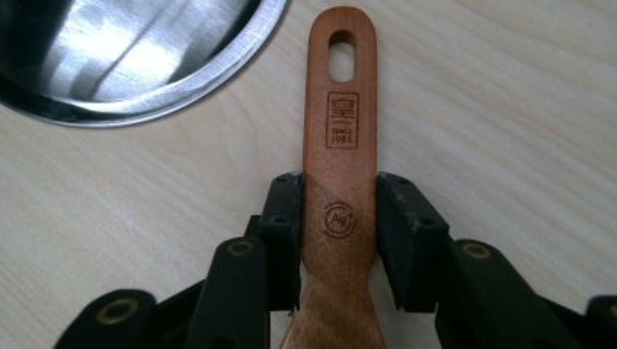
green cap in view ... no
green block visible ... no
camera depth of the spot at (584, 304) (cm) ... 11
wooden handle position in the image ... (339, 138)
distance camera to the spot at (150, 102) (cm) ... 12
